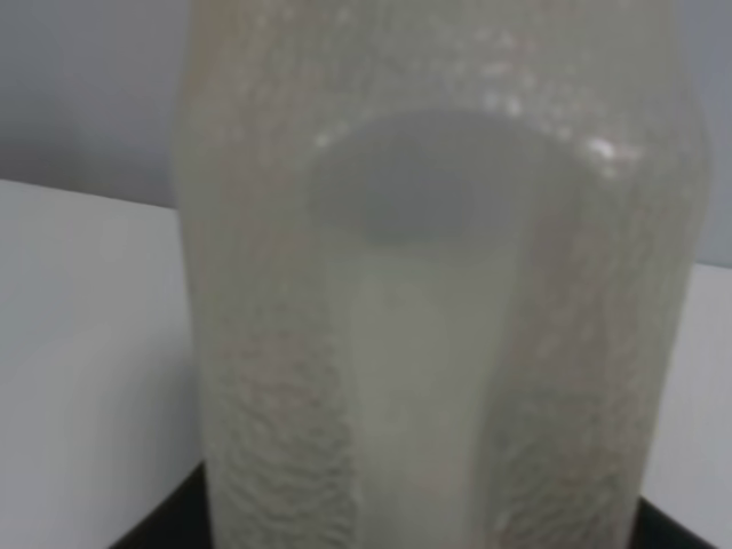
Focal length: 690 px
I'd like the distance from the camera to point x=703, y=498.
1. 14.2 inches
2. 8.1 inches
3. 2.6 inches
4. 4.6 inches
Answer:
2. 8.1 inches
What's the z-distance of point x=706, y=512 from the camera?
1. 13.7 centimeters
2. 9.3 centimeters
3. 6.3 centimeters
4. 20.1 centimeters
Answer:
4. 20.1 centimeters
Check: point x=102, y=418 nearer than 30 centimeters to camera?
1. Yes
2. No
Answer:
1. Yes
